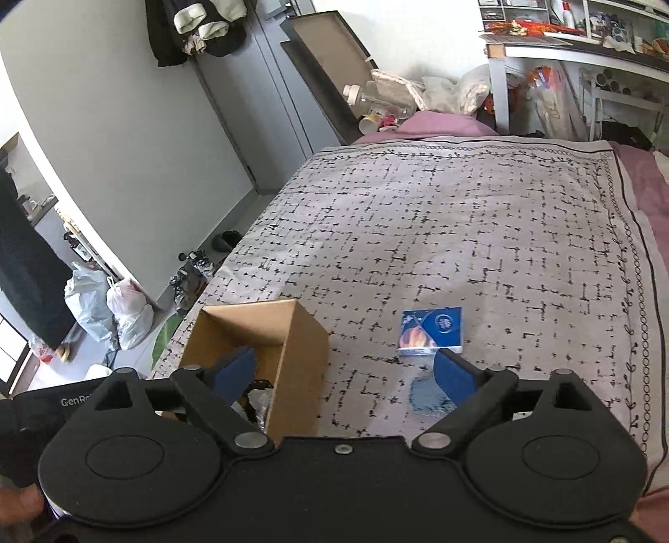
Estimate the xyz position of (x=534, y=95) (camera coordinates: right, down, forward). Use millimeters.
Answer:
(603, -572, 730)

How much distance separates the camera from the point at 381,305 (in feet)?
1.32

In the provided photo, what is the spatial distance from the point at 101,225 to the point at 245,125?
90.6 centimetres

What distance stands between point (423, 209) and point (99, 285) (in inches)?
58.63

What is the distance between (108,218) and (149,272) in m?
0.33

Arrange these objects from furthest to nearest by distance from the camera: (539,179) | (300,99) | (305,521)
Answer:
1. (300,99)
2. (539,179)
3. (305,521)

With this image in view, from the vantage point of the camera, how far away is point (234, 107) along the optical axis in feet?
4.63

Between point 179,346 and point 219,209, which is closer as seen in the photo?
point 179,346

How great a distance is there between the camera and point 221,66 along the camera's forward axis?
1.22 meters

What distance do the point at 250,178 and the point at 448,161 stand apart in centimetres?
145.8

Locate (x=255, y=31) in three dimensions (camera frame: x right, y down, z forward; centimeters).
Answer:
(-39.0, -107.8, 102.9)

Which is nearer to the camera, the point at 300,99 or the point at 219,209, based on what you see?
the point at 300,99

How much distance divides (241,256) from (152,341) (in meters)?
1.00

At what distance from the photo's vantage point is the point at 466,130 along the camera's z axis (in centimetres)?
68.1

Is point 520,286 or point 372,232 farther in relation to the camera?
point 372,232

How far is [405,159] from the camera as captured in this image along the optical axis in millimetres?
636

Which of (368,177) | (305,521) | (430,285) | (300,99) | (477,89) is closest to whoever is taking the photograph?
(305,521)

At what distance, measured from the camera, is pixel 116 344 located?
1.25 m

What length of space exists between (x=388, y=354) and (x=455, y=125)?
2.075 ft

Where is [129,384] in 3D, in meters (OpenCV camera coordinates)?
(-0.061, 0.031, 0.070)

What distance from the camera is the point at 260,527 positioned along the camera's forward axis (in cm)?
3.4

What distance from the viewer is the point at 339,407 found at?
330mm

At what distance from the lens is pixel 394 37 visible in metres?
0.89
